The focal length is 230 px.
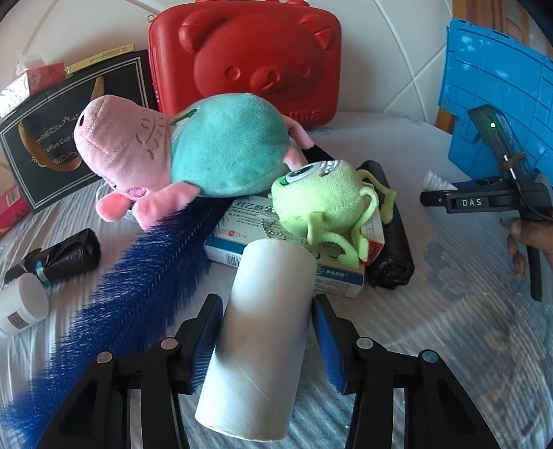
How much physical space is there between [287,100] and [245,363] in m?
0.336

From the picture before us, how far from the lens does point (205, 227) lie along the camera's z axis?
18.1 centimetres

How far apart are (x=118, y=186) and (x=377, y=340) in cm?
22.8

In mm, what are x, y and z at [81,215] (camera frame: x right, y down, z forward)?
(-260, -18, 224)

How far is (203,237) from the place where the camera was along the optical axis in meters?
0.177

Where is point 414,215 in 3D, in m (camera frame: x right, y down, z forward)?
(0.160, -0.012, 0.231)

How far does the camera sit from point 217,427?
6.4 centimetres

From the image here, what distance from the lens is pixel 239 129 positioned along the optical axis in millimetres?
153

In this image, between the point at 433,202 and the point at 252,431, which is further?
the point at 433,202

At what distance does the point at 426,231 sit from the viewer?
0.214 metres

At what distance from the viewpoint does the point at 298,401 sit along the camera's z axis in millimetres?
105

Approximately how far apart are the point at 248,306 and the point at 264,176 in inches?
4.21

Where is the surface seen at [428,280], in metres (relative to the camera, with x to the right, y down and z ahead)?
(0.136, 0.048, 0.168)

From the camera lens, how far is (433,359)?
5.8 centimetres

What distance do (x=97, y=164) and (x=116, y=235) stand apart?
0.101 m

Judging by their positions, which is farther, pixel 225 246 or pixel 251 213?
pixel 251 213

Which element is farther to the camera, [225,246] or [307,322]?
[225,246]

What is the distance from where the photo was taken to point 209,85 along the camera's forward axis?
24.7 centimetres

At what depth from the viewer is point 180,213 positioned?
17.5cm

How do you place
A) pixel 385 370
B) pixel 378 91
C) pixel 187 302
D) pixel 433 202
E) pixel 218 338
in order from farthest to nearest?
pixel 378 91 > pixel 433 202 > pixel 187 302 > pixel 218 338 > pixel 385 370

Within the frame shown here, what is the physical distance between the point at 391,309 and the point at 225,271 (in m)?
0.133

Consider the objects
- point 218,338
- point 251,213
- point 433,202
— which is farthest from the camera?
point 433,202

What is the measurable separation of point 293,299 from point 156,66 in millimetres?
311
